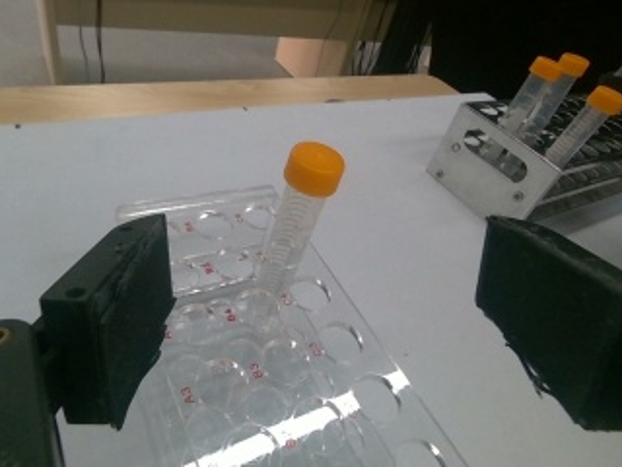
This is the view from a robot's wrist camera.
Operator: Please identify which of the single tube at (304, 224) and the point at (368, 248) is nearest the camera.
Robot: single tube at (304, 224)
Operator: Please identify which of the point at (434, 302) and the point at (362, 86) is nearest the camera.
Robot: point at (434, 302)
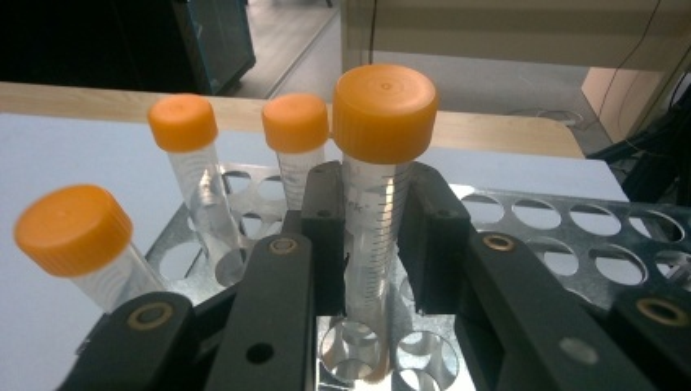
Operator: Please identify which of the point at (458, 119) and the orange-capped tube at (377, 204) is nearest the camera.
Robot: orange-capped tube at (377, 204)
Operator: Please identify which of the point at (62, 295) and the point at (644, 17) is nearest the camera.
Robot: point at (62, 295)
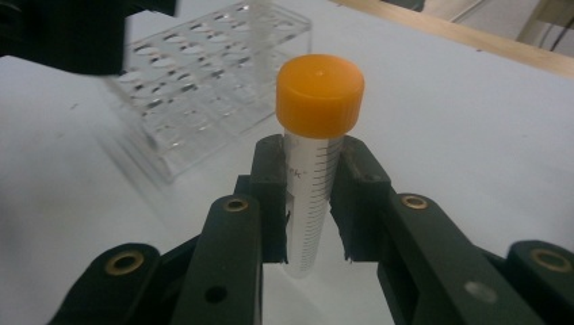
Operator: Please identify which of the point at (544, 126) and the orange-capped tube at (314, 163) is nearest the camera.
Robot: orange-capped tube at (314, 163)
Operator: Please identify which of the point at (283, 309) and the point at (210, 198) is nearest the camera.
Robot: point at (283, 309)
